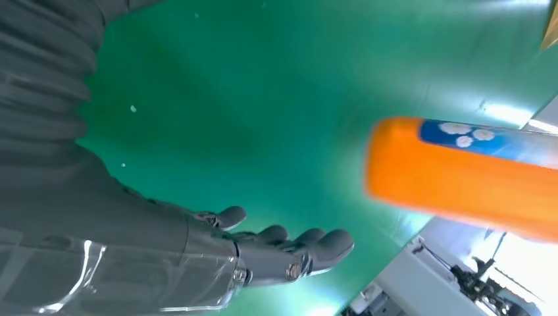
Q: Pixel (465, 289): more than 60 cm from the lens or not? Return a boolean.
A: True
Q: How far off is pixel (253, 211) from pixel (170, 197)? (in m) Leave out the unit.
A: 0.090
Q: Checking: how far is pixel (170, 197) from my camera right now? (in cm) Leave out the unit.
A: 22.7
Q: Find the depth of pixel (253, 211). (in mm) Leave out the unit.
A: 289
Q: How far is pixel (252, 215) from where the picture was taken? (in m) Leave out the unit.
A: 0.292
